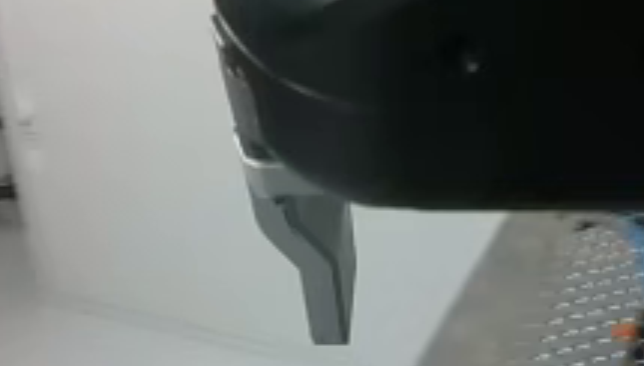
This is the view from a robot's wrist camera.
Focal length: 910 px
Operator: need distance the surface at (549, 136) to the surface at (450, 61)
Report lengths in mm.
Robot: 13 mm.
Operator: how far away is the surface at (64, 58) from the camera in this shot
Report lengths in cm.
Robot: 157 cm.
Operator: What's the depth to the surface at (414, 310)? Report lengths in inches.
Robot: 59 in.
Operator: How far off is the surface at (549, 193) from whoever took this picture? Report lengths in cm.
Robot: 9 cm.
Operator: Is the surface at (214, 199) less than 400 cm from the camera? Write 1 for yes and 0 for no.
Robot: 1
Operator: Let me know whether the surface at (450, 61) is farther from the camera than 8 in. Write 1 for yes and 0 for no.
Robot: 0
